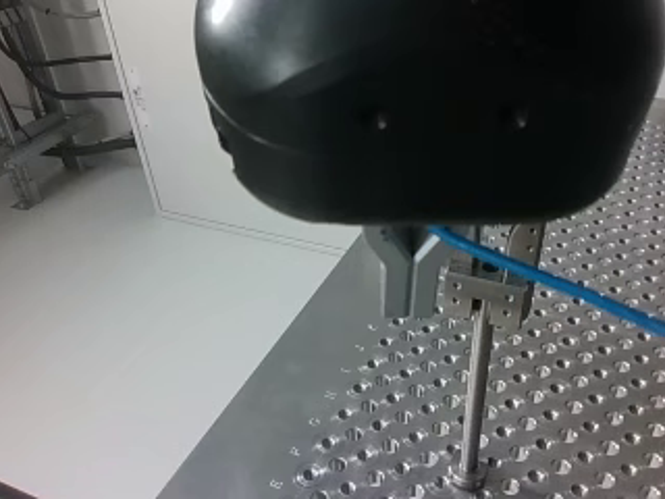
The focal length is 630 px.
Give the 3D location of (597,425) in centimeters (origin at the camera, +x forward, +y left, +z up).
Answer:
(31.9, -13.6, -9.0)

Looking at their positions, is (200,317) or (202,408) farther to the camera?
(200,317)

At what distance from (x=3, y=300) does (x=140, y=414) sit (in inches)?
22.65

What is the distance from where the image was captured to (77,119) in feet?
6.56

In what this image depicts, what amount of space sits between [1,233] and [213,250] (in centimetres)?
63.4

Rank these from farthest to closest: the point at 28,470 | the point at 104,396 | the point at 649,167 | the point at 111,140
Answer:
1. the point at 111,140
2. the point at 104,396
3. the point at 28,470
4. the point at 649,167

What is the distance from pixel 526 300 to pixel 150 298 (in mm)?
1415

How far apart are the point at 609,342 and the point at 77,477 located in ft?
3.45

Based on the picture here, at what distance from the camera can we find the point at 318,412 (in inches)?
13.28

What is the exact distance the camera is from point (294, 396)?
0.35 meters

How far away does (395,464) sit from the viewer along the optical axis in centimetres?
30.7

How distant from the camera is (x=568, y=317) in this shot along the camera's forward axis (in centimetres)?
38.7

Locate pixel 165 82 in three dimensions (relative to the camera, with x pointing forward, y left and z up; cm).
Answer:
(156.7, 40.5, 40.6)

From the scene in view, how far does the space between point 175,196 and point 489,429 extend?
156.1 centimetres

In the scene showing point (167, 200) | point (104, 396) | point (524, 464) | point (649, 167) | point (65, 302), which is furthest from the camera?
point (167, 200)

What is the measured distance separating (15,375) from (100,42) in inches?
38.85

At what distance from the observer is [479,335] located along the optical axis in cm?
24.6

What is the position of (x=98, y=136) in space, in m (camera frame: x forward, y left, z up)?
(2.079, 0.749, 0.363)

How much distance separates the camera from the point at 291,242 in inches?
66.80

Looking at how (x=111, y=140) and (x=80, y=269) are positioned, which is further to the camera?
(x=111, y=140)

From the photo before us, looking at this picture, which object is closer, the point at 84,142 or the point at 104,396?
the point at 104,396

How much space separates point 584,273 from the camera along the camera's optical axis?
42.1 centimetres

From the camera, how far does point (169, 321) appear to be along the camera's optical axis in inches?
57.87
